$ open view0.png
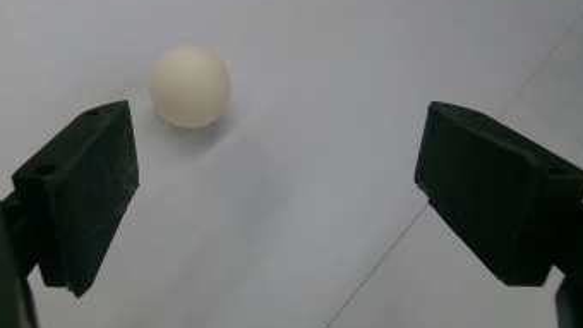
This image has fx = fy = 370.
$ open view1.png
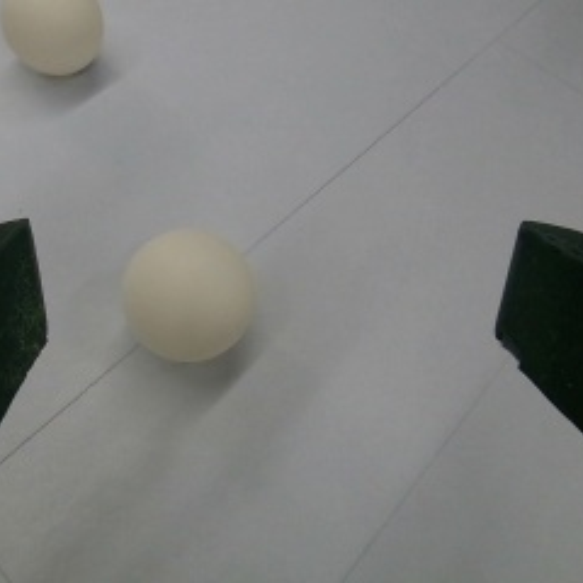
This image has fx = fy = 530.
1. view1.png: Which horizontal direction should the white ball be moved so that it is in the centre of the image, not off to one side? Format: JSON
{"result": "right"}
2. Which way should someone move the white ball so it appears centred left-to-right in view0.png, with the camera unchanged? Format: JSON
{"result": "right"}
